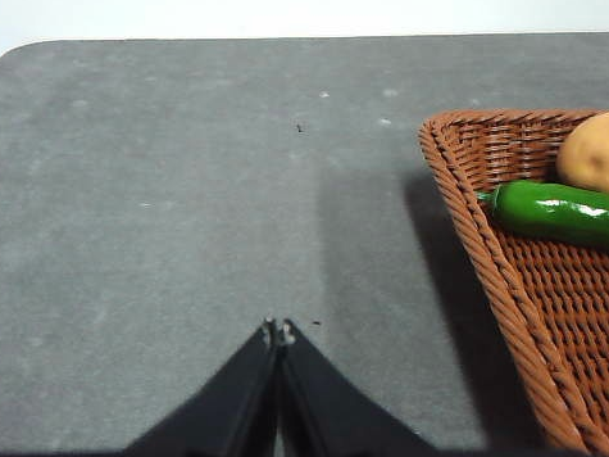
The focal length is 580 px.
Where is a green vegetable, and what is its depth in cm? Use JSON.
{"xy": [548, 211], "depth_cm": 33.6}
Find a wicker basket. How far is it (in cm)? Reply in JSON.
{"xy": [585, 316], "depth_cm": 29.6}
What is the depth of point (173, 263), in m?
0.353
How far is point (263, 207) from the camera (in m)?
0.406
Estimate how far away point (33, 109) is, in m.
0.557
